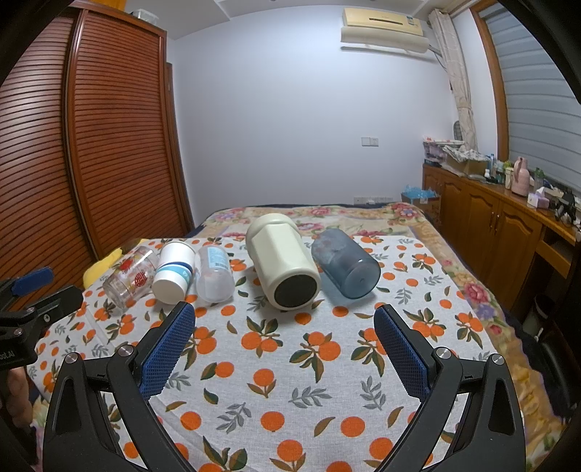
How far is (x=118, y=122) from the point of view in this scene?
736 mm

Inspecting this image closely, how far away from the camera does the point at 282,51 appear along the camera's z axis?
1.581m

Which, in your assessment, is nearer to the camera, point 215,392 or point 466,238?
point 215,392

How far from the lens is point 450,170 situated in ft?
4.698

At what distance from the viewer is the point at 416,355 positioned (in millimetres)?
66

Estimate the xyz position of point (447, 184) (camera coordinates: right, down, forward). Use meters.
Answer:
(1.381, -0.477, 1.480)

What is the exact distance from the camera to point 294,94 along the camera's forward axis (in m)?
1.785

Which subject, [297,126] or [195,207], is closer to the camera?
[297,126]

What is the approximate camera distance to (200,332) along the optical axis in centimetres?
25.1

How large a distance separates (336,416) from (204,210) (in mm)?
2514

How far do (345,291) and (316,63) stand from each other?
7.269 feet

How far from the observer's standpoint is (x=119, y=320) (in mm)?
259

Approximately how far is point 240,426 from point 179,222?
1.383m

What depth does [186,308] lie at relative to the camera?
102 millimetres

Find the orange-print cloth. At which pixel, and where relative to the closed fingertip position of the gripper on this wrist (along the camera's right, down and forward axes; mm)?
(290, 381), offset (5, 101, 58)

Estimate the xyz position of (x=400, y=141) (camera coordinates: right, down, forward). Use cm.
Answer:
(115.7, -99.7, 185.5)

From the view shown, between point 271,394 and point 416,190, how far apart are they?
2141 millimetres

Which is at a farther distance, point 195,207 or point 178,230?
point 195,207
